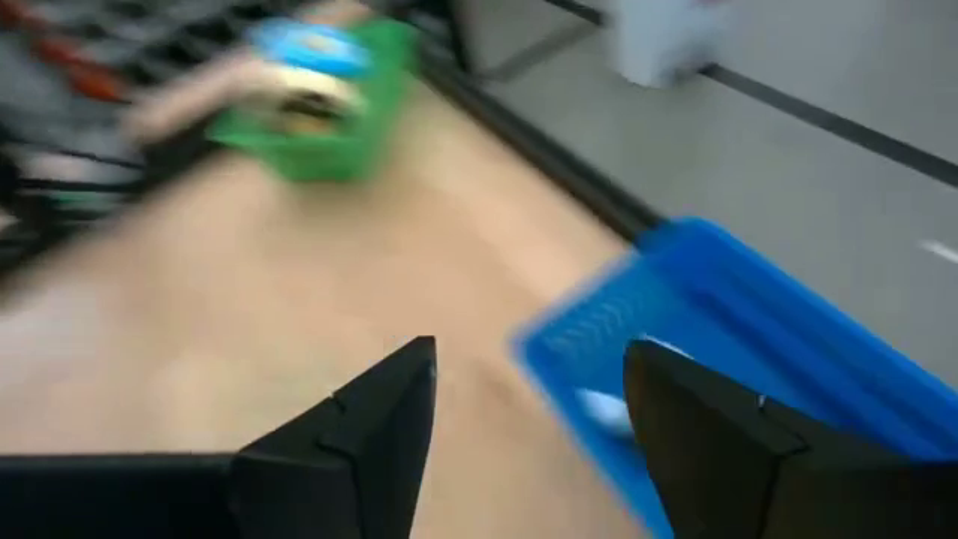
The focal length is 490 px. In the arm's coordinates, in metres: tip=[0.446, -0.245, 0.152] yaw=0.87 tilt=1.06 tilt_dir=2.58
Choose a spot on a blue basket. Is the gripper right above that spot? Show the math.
Blue basket: pixel (696, 294)
Going straight down, the gripper lands at: (580, 507)
Offset right in the image ≈ 0.072 m
Offset up in the image ≈ 0.093 m
Image right, in the arm's axes = (cos(yaw), sin(yaw)) = (cos(0.87), sin(0.87)) = (0.645, 0.764)
Image up, in the arm's axes = (-sin(yaw), cos(yaw)) = (-0.764, 0.645)
Move = offset right × image right + offset up × image up = 0.072 × (0.645, 0.764) + 0.093 × (-0.764, 0.645) = (-0.025, 0.115) m
Target = tip + move = (0.446, -0.245) + (-0.025, 0.115) = (0.421, -0.130) m
Distance to move = √((-0.025)² + 0.115²) = 0.118 m
Lined up (within 0.02 m)? 0.118 ≥ 0.02, so no
